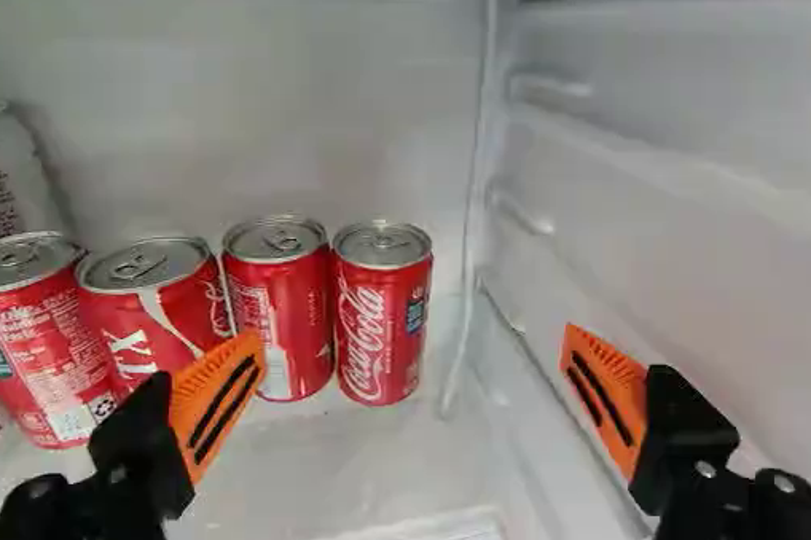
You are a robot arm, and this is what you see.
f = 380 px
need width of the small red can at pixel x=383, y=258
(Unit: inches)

Probably around 2.0 in.

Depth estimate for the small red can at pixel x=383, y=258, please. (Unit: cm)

Its depth is about 19.8 cm.

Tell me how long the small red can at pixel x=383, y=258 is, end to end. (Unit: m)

Around 0.113 m long.

